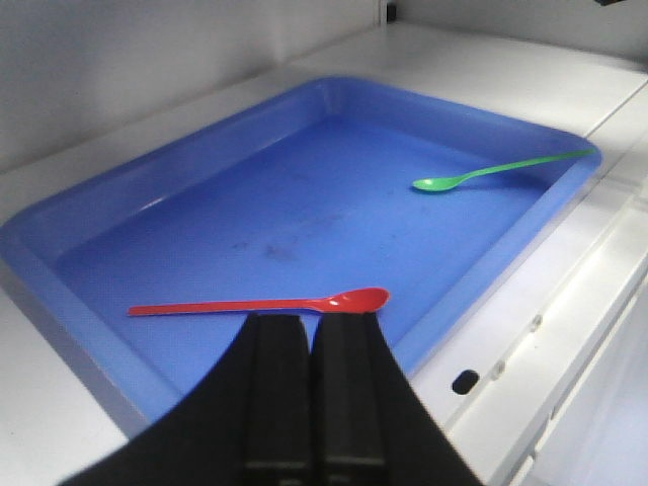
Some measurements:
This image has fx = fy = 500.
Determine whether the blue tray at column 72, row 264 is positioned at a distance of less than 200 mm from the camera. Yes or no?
No
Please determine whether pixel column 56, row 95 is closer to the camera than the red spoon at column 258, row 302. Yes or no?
No
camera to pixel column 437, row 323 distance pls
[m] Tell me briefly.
Along the camera's viewing axis, pixel column 437, row 323 is 0.224 m out.
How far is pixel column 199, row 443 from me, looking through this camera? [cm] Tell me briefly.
Pixel column 199, row 443 has a depth from the camera of 7.0 cm.
